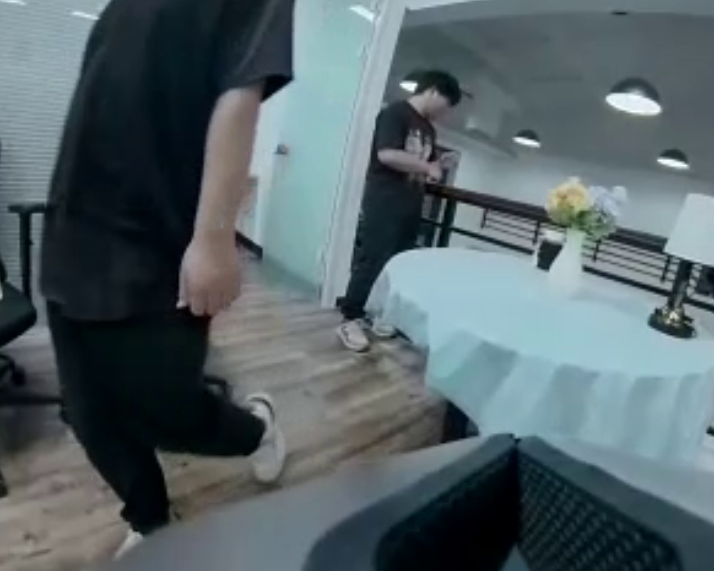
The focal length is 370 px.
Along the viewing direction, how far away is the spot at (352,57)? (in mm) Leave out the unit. 2347
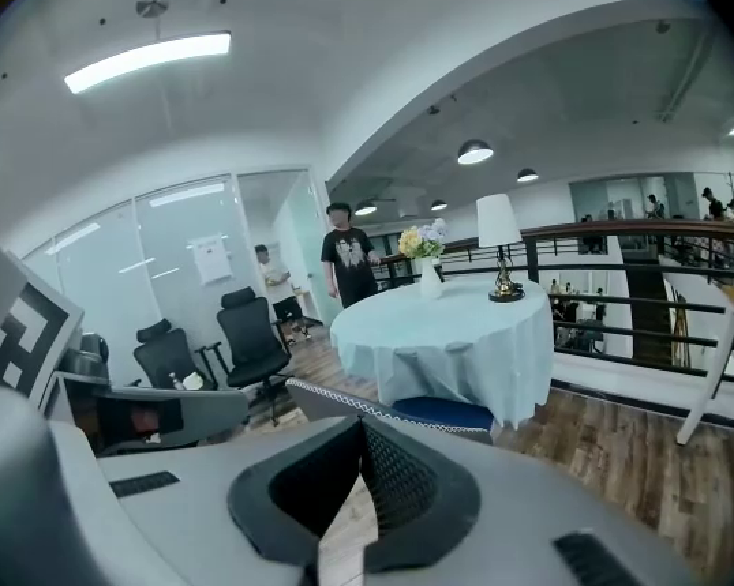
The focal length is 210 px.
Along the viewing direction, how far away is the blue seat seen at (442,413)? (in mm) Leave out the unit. 601
